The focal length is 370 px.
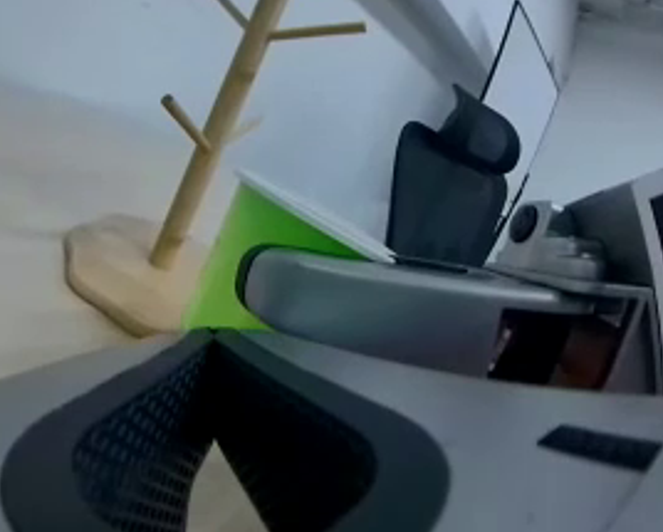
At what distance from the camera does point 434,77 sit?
169.0 centimetres

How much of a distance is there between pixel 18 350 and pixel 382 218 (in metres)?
1.946

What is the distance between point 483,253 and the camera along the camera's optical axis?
3.865 ft

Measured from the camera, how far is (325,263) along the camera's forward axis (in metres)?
0.114

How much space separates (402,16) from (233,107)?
135.2 centimetres

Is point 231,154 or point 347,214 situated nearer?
point 231,154

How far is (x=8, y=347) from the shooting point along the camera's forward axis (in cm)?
16.1

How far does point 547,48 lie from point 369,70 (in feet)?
7.486

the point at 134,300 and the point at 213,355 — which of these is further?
the point at 134,300

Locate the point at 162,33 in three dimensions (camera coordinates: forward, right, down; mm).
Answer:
(651, -357, -504)

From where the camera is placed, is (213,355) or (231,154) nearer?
(213,355)

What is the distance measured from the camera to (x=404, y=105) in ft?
5.241

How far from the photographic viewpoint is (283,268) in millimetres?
113

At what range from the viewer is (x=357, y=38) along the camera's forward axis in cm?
113.7

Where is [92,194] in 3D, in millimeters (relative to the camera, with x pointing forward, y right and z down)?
(339, -249, -64)

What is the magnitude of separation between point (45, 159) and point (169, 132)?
0.446m

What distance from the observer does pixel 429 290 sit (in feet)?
0.365
